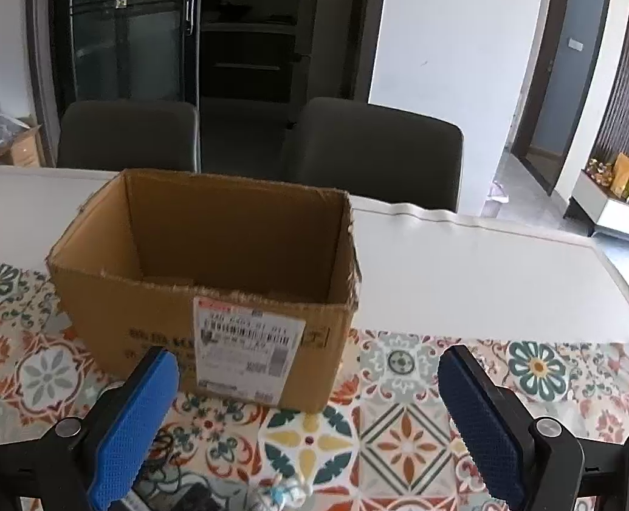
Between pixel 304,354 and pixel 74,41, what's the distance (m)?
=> 1.875m
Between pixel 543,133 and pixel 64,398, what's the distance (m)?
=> 4.036m
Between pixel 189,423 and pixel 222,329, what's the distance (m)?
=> 0.128m
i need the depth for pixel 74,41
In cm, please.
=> 129.2cm
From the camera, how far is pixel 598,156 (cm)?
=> 207.2cm
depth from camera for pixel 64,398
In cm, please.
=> 29.8cm
